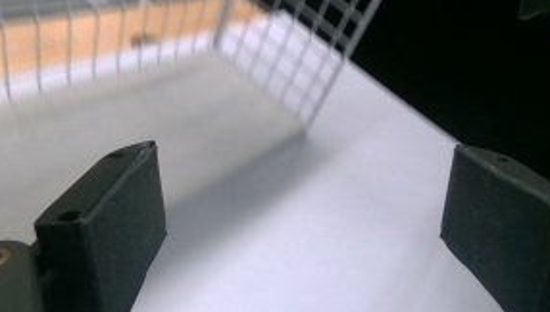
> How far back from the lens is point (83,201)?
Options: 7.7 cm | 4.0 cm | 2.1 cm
7.7 cm
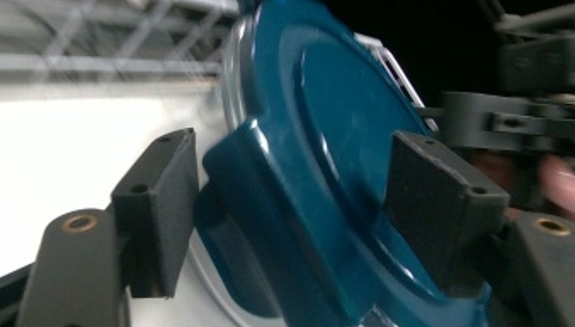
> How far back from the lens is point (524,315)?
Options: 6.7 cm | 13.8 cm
6.7 cm
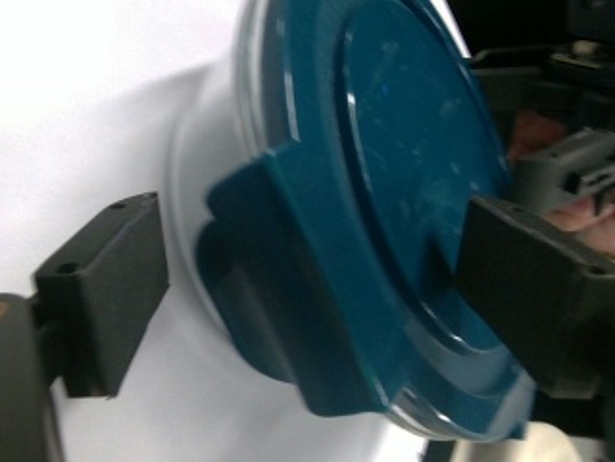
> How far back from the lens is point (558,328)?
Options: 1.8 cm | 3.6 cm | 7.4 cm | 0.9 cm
7.4 cm
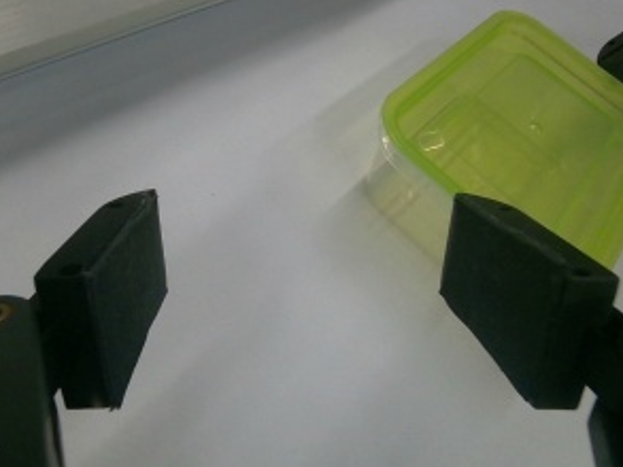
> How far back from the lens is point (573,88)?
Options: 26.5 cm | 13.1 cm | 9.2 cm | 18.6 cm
26.5 cm
